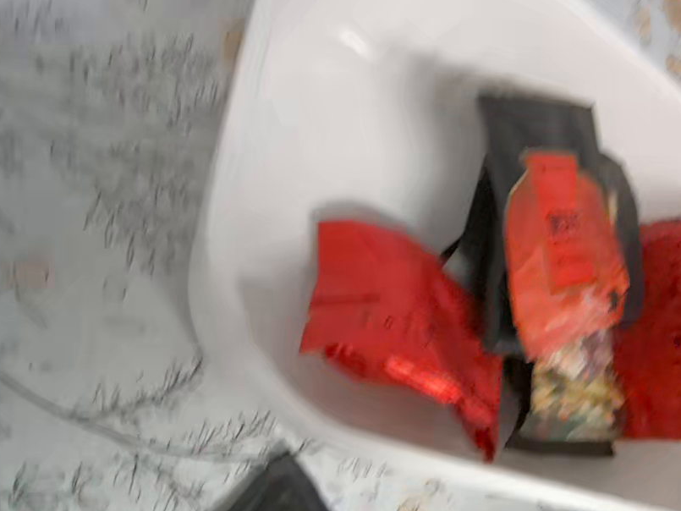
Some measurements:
**Question:** What distance separates the surface at 24,128 from the camera?
(1) 177mm
(2) 326mm
**Answer:** (1)

**Question:** From where this photo was taken, how far away is the surface at 180,306?
(1) 188mm
(2) 369mm
**Answer:** (1)

**Question:** How much distance separates the camera from the surface at 611,127?
(1) 122mm
(2) 262mm
(3) 560mm
**Answer:** (2)

